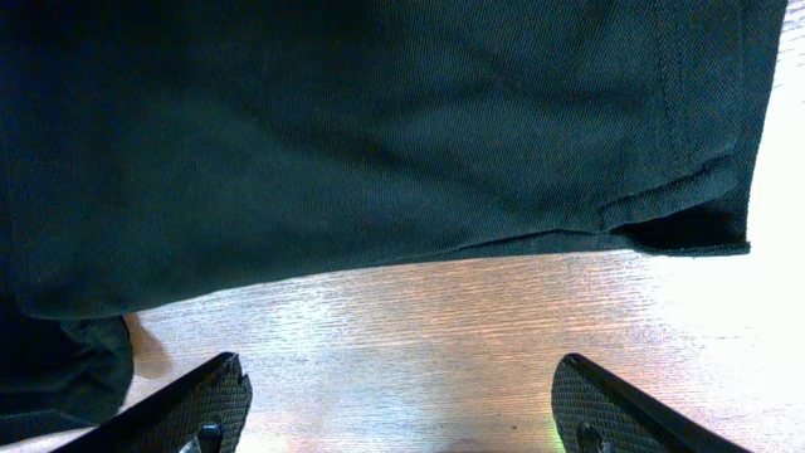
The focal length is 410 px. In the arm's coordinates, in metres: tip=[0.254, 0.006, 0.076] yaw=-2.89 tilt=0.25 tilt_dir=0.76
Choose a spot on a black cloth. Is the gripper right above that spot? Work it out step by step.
Black cloth: at (253, 142)
Spot straight below the gripper: (444, 209)
Offset right in the picture ≈ -0.082 m
Offset up in the picture ≈ 0.019 m
Picture right, in the arm's axes = (cos(yaw), sin(yaw)) = (cos(-2.89), sin(-2.89)) = (-0.969, -0.249)
Picture up, in the arm's axes = (-sin(yaw), cos(yaw)) = (0.249, -0.969)
Move = offset right × picture right + offset up × picture up = -0.082 × (-0.969, -0.249) + 0.019 × (0.249, -0.969) = (0.084, 0.002) m
New position = tip + move = (0.254, 0.006) + (0.084, 0.002) = (0.338, 0.008) m
Length of the move = √(0.084² + 0.002²) = 0.084 m
Lined up (within 0.02 m)? 0.084 ≥ 0.02, so no
